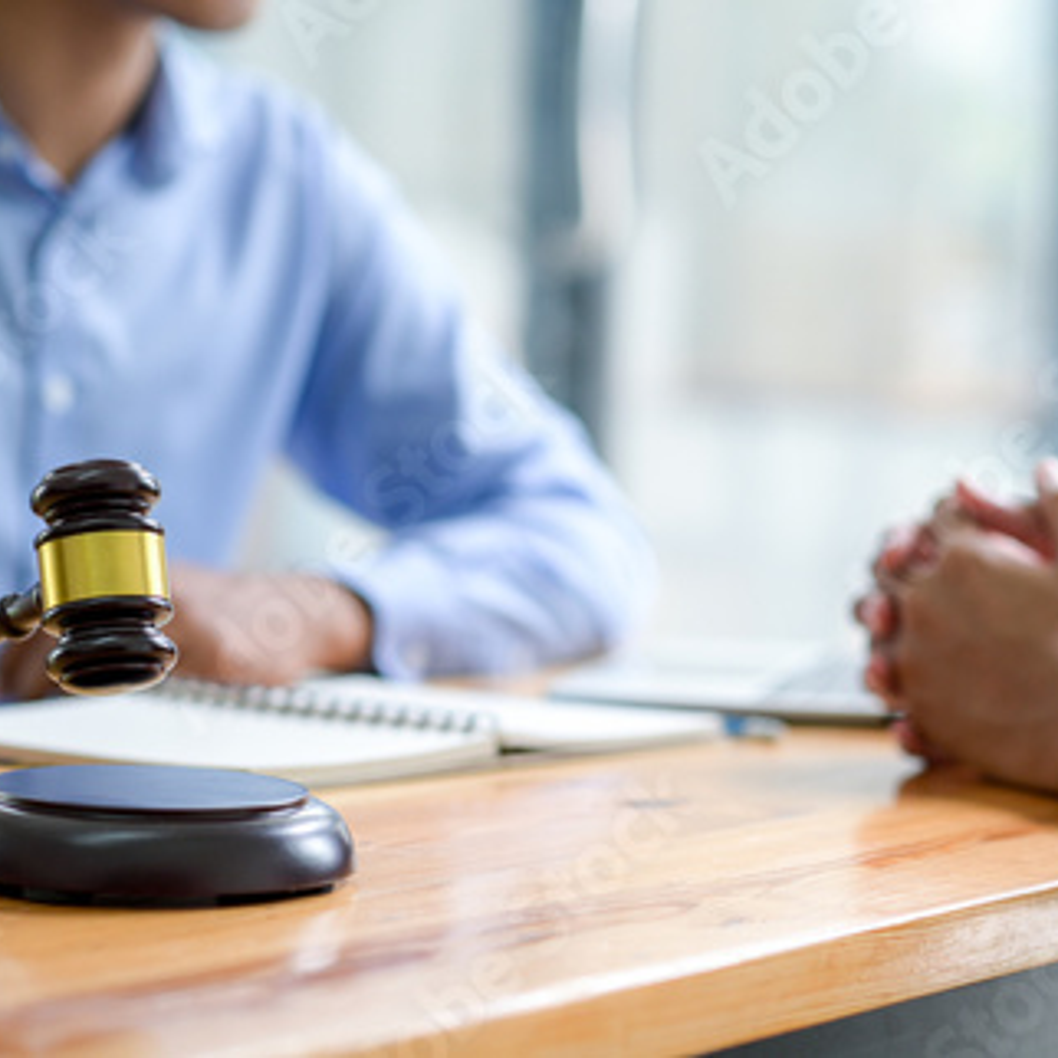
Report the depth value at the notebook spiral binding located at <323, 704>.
95.2 cm
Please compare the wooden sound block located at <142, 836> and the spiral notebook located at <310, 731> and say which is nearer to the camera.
the wooden sound block
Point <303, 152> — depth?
139.8 cm
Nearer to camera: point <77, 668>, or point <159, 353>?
point <77, 668>
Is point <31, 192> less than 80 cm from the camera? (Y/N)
N
